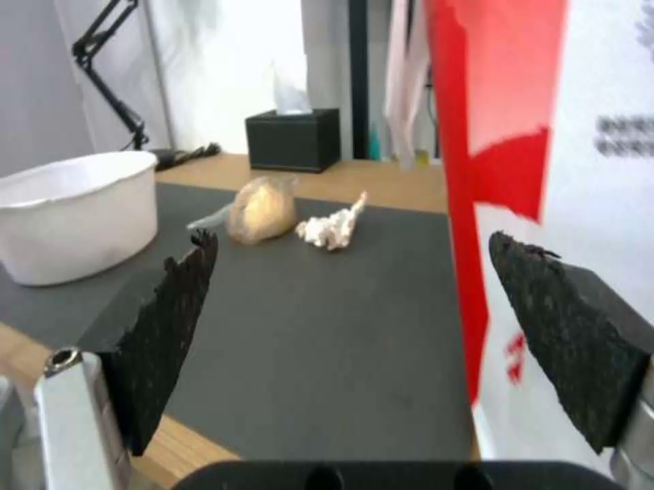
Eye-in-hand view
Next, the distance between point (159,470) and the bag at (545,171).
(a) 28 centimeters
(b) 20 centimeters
a
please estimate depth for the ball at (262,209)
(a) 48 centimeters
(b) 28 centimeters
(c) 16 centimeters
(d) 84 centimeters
a
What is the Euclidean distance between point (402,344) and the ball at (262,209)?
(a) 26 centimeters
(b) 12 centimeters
a
